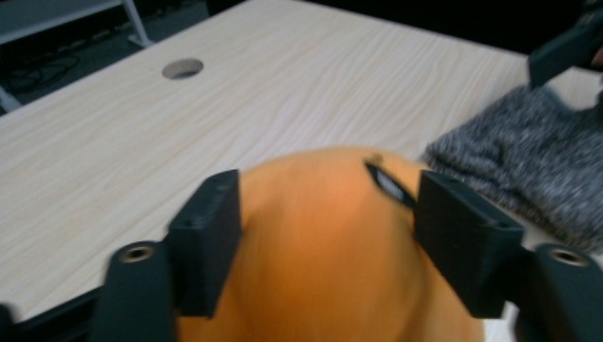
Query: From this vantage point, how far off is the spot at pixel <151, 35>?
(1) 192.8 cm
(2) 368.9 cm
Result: (1) 192.8 cm
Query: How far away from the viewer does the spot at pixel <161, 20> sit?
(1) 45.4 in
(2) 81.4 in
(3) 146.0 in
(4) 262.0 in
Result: (2) 81.4 in
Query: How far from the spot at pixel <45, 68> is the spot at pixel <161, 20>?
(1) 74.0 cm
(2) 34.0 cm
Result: (1) 74.0 cm
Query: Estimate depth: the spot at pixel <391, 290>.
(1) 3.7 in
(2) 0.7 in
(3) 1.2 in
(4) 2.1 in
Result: (1) 3.7 in
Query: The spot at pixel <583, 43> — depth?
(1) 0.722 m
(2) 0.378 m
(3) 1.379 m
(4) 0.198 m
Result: (4) 0.198 m
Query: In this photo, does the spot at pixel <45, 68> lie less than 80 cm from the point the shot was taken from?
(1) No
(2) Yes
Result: (1) No
